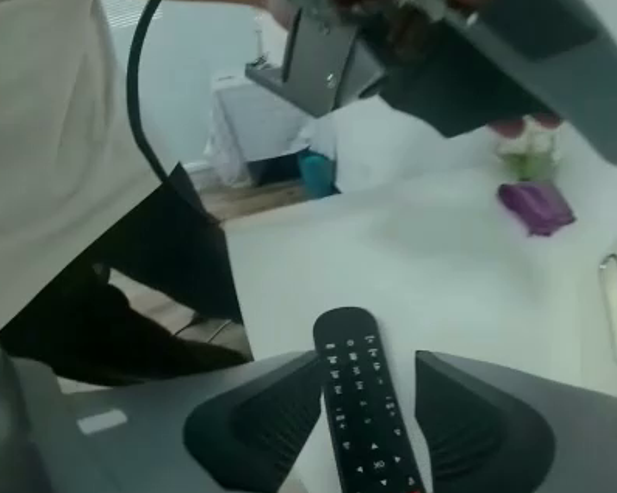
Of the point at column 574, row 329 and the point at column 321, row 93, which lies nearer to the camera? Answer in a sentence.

The point at column 321, row 93 is closest.

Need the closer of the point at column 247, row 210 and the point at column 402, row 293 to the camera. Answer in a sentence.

The point at column 402, row 293 sits closer.

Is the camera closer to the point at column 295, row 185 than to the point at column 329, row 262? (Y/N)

N

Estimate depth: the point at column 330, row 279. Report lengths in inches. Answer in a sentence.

It's about 8.4 in away.

